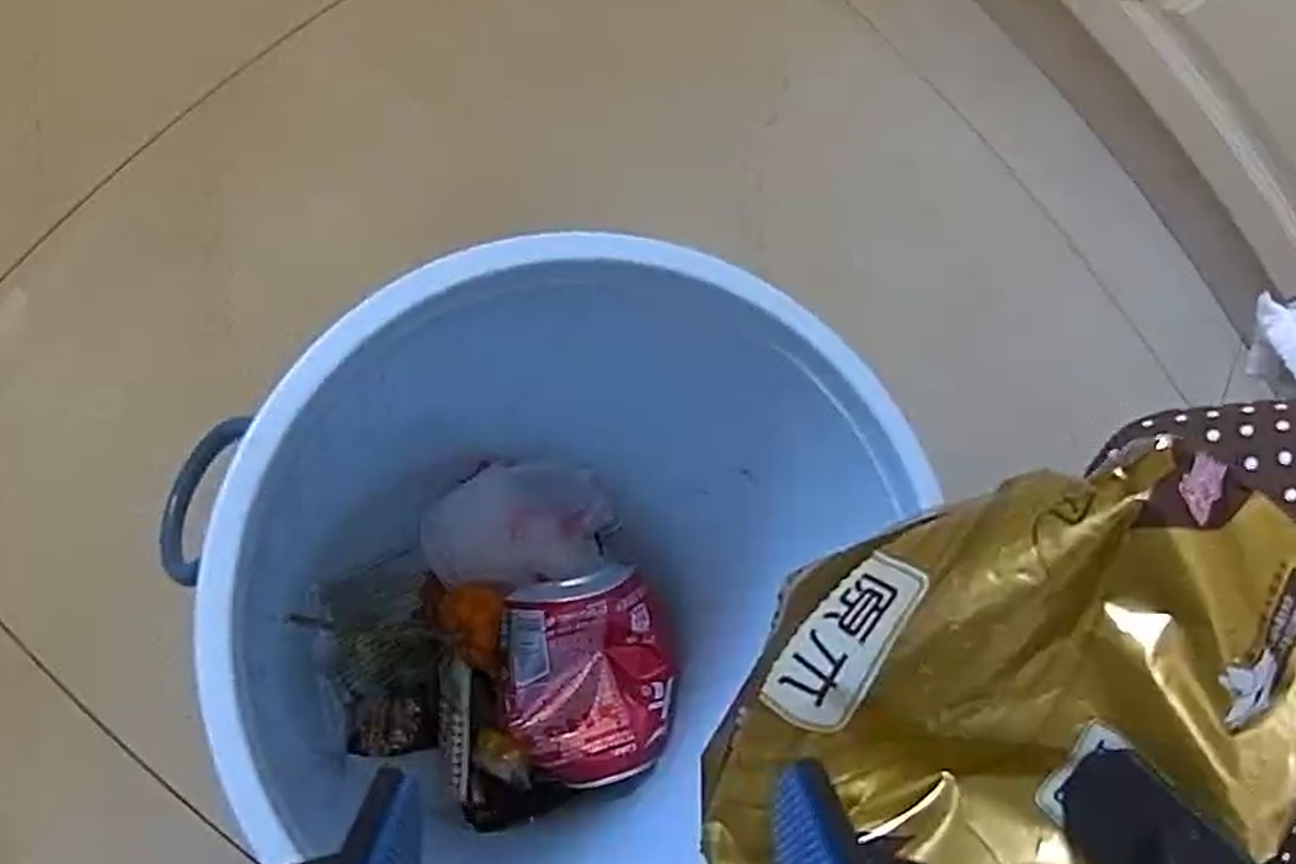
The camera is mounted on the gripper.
| the gold bag at 1148,597 depth (from camera) | 5.3 inches |
| width of the crushed red can at 589,669 | 3.5 inches |
| nearer the camera, the light blue trash bin at 735,426 or the crushed red can at 589,669 | the light blue trash bin |
